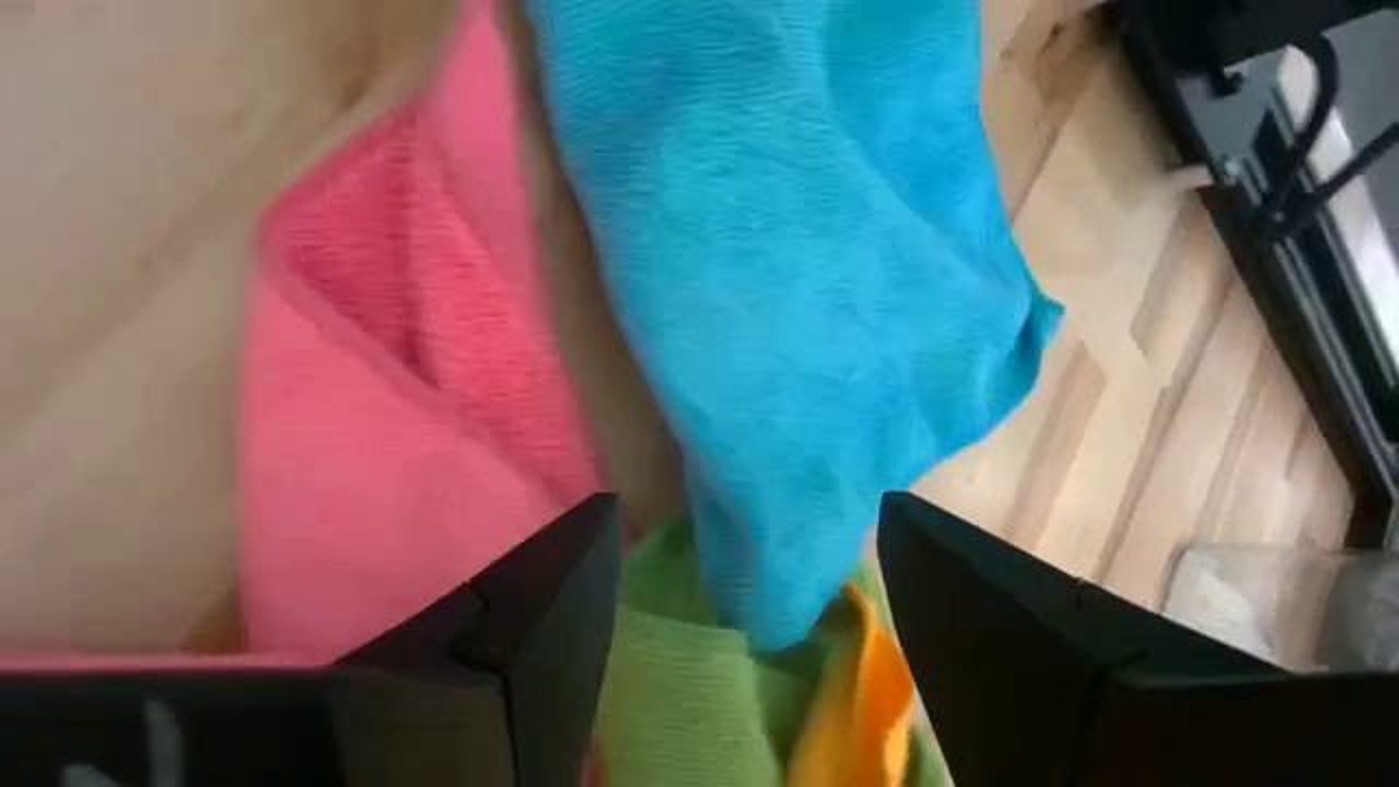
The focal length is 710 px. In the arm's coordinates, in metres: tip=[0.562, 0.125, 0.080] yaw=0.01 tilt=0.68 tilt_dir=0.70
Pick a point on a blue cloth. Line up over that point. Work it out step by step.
Blue cloth: pixel (838, 315)
Spot straight below the gripper: (559, 484)
Error right in the picture ≈ 0.069 m
Error up in the picture ≈ 0.045 m
Picture right, in the arm's axes = (cos(yaw), sin(yaw)) = (cos(0.01), sin(0.01)) = (1.000, 0.010)
Picture up, in the arm's axes = (-sin(yaw), cos(yaw)) = (-0.010, 1.000)
Move = error right × picture right + error up × picture up = 0.069 × (1.000, 0.010) + 0.045 × (-0.010, 1.000) = (0.069, 0.046) m
Goal = tip + move = (0.562, 0.125) + (0.069, 0.046) = (0.631, 0.171) m
Distance to move = √(0.069² + 0.046²) = 0.083 m
Lined up before the move (within 0.02 m)? 0.083 ≥ 0.02, so no
